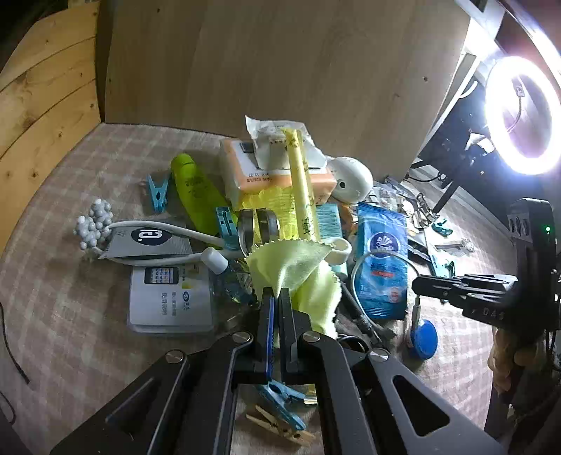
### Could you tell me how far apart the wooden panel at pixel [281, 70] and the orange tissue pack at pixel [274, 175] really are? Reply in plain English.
~16.6 centimetres

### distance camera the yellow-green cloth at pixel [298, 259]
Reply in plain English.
Roughly 12.6 centimetres from the viewpoint.

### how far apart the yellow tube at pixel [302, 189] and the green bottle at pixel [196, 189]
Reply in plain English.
I get 10.5 centimetres.

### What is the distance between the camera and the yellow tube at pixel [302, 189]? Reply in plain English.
The camera is 17.4 centimetres from the yellow tube at pixel [302, 189].

